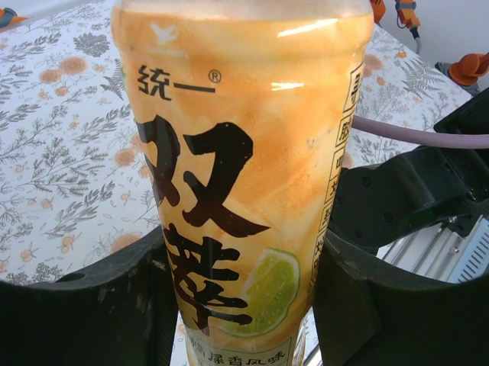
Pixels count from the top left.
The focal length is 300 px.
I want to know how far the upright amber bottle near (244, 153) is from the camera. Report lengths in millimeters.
68 mm
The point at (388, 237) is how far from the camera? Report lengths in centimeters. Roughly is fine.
20 cm
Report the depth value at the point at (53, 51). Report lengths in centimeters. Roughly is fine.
51 cm
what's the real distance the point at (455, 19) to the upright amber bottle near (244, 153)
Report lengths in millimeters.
840 mm
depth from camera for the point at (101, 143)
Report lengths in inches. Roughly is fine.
18 in
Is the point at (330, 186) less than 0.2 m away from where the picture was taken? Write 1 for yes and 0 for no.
1
